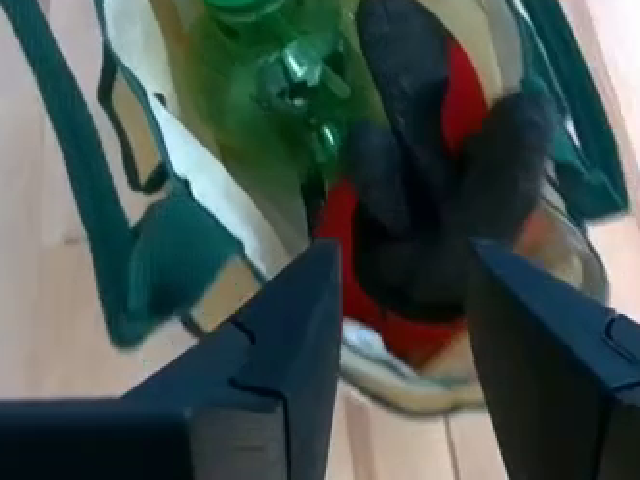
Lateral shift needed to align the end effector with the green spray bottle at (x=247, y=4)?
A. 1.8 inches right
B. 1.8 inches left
B. 1.8 inches left
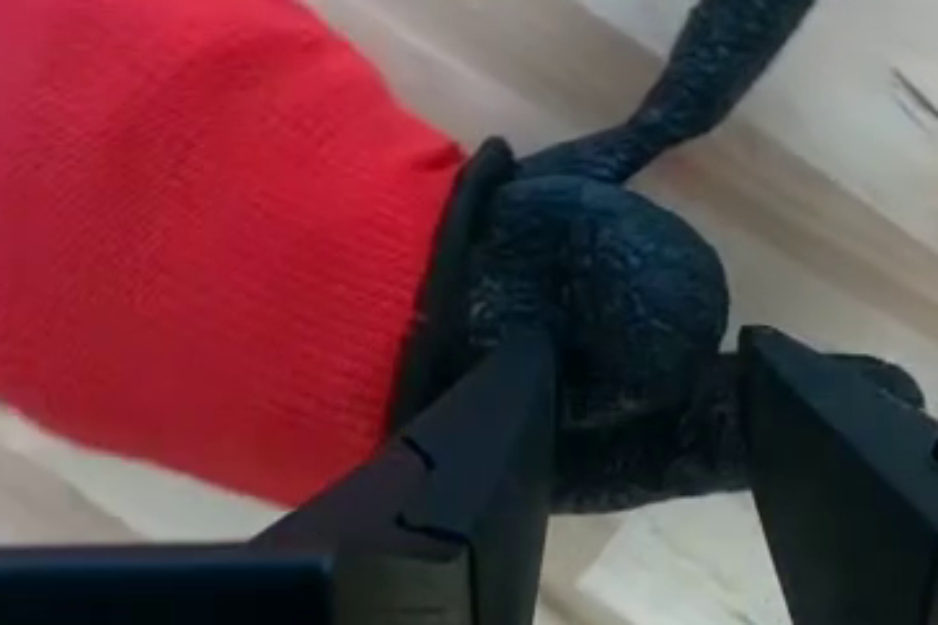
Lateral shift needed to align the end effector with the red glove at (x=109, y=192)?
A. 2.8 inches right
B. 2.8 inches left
B. 2.8 inches left
